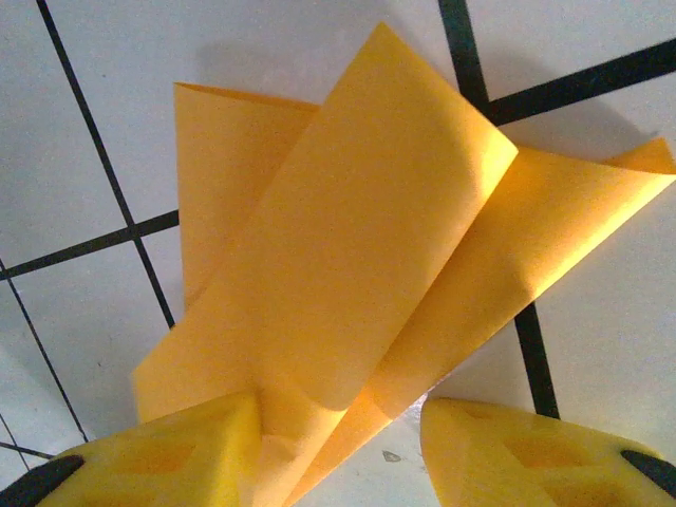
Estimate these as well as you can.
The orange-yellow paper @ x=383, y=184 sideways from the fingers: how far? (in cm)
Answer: Right 0.6 cm
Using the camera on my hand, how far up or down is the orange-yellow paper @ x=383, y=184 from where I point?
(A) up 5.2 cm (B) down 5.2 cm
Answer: A
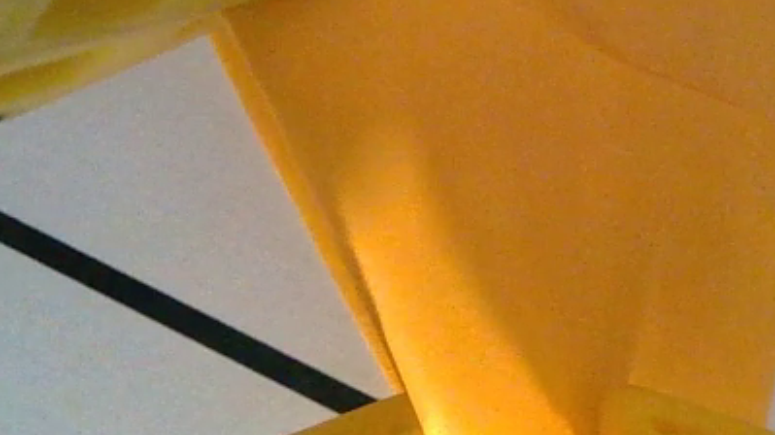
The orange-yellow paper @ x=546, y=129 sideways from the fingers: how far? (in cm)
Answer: Right 0.4 cm
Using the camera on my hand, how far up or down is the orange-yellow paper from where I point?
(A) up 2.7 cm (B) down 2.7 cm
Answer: A
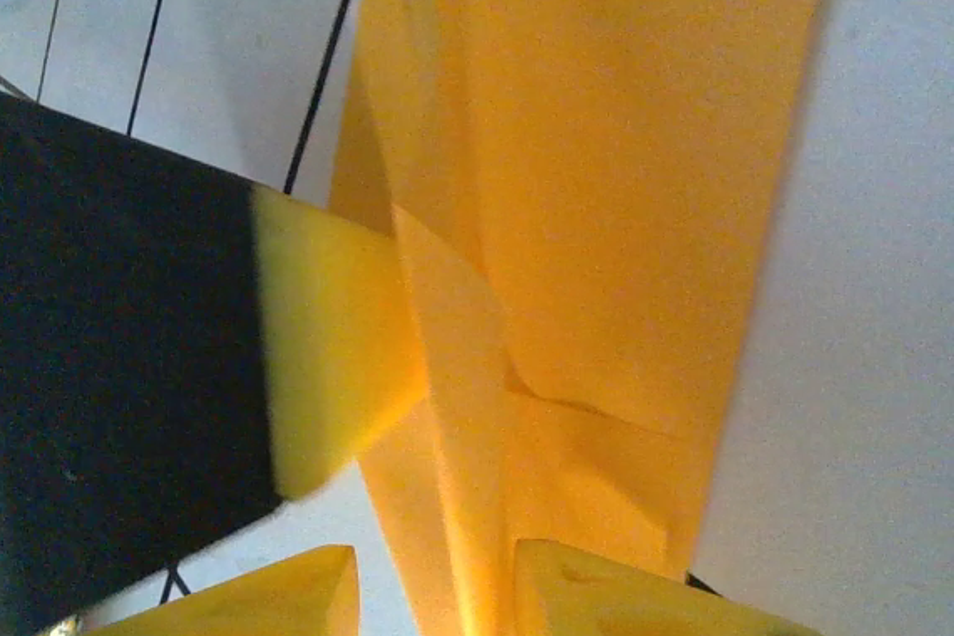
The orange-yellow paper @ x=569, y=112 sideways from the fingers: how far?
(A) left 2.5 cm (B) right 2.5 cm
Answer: B
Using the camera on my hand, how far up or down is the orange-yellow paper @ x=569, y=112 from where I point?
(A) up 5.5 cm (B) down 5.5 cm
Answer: A
